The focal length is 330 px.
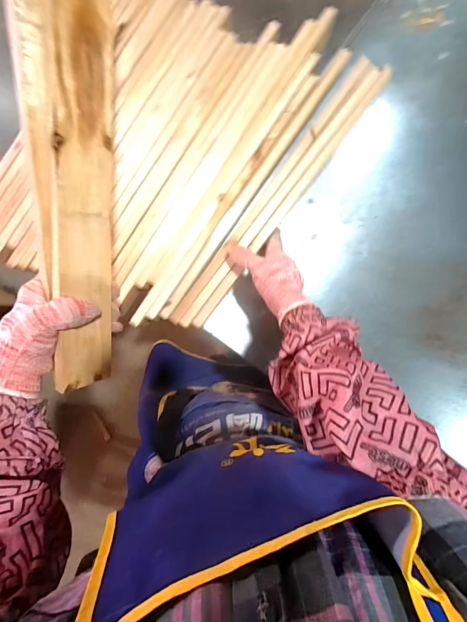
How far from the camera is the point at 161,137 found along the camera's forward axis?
1.673ft

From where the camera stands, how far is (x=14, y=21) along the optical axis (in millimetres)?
275

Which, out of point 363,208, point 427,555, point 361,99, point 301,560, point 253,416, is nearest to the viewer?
point 301,560

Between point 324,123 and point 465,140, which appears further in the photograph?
point 465,140

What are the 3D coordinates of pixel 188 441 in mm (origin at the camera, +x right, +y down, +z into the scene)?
(-59, 172, 428)

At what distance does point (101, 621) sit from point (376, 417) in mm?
246

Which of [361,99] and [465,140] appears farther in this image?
[465,140]

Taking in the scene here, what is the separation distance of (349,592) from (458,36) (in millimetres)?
798

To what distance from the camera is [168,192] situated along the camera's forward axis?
0.510 m

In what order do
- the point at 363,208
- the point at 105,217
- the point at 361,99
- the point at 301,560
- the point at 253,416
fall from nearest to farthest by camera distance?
the point at 301,560 < the point at 105,217 < the point at 253,416 < the point at 361,99 < the point at 363,208

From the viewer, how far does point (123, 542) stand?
215mm

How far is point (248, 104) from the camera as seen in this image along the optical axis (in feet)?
1.644

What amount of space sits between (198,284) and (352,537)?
380 mm

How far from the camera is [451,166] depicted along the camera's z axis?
588 millimetres

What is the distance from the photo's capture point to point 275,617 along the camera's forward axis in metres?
0.146

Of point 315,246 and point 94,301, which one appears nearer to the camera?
point 94,301

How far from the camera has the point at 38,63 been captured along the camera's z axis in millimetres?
292

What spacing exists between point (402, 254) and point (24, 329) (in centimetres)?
58.5

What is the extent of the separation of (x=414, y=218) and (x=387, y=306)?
0.532 feet

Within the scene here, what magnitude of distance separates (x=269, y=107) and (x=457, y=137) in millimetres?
364

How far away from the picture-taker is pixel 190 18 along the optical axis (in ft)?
1.661

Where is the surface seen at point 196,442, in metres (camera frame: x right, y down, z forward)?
(-0.048, 0.171, 0.424)

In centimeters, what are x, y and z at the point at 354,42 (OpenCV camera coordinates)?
(20.4, -45.4, 54.9)
